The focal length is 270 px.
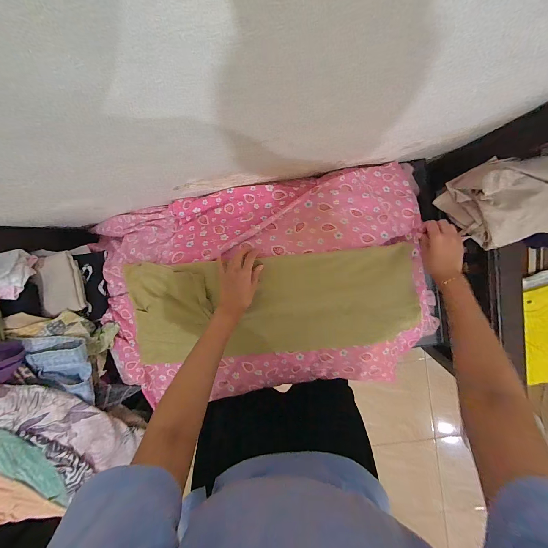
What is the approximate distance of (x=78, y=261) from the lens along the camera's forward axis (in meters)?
0.636

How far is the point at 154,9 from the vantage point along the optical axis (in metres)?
0.135

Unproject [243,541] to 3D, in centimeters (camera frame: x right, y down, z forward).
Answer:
(-2.9, 25.9, 25.9)

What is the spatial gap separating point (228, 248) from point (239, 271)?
0.263 feet

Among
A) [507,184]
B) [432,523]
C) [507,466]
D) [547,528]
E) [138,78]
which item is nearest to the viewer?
[138,78]

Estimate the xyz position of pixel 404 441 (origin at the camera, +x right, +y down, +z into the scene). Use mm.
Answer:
(546, 699, 1113)

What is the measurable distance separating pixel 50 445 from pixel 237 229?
25.37 inches

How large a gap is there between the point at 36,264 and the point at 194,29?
0.664 metres

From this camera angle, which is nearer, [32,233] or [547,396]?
[32,233]

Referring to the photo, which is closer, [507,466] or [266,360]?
[507,466]

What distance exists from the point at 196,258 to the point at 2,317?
0.401 meters

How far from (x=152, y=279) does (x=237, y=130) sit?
0.388 metres

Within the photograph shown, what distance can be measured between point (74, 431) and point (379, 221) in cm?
84.2

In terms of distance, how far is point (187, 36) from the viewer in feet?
0.507

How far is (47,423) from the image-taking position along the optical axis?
0.593 metres

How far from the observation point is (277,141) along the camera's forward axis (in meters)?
0.356

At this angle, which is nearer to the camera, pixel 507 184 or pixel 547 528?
pixel 547 528

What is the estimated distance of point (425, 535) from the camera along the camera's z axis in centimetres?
96.5

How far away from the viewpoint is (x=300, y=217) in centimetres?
57.3

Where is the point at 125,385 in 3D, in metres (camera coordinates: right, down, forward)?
(-0.423, 0.318, 0.762)

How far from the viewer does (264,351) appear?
612 mm

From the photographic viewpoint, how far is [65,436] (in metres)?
0.614

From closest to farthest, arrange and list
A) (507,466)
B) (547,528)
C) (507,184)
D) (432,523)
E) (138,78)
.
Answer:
1. (138,78)
2. (547,528)
3. (507,466)
4. (507,184)
5. (432,523)
